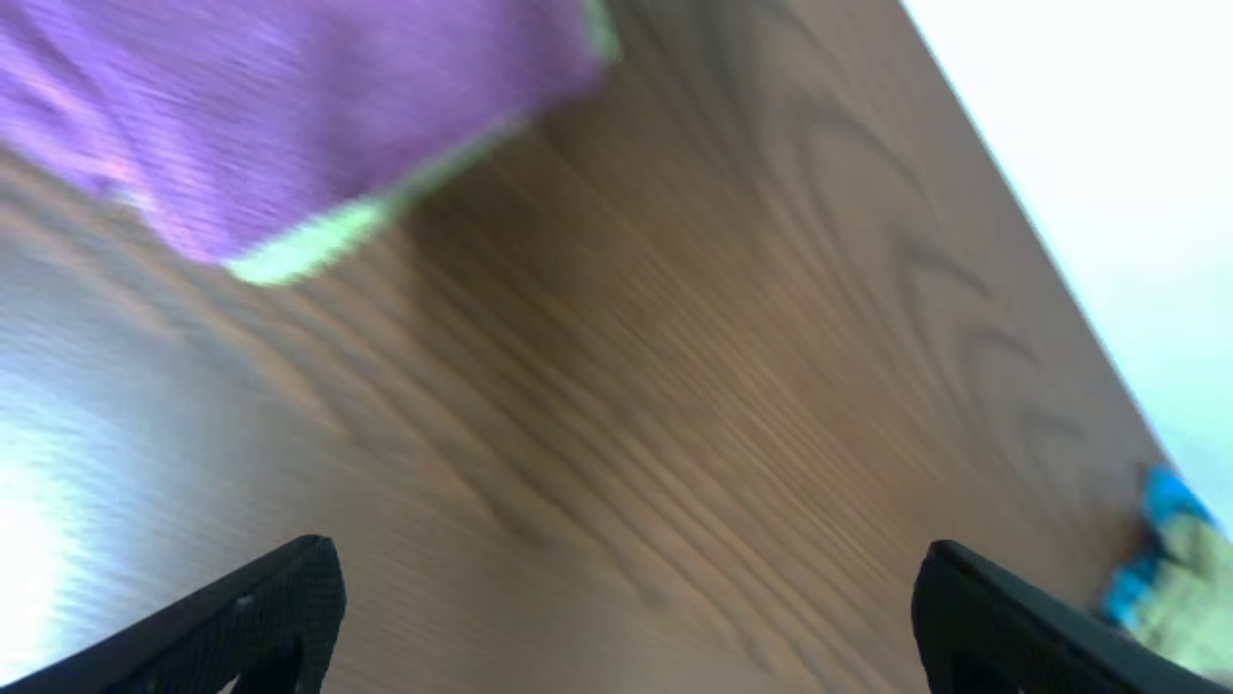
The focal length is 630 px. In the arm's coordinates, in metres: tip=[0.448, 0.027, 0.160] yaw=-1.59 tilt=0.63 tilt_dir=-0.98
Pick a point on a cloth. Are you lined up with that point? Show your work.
Cloth: pixel (259, 116)
Going straight down, the gripper lands at: (392, 393)
Error right in the picture ≈ -0.042 m
Error up in the picture ≈ 0.083 m
Picture right, in the arm's axes = (cos(yaw), sin(yaw)) = (cos(-1.59), sin(-1.59)) = (-0.019, -1.000)
Picture up, in the arm's axes = (-sin(yaw), cos(yaw)) = (1.000, -0.019)
Move = error right × picture right + error up × picture up = -0.042 × (-0.019, -1.000) + 0.083 × (1.000, -0.019) = (0.084, 0.040) m
New position = tip + move = (0.448, 0.027) + (0.084, 0.040) = (0.532, 0.067) m
Distance to move = √(0.084² + 0.040²) = 0.093 m
Lined up (within 0.02 m)? 0.093 ≥ 0.02, so no
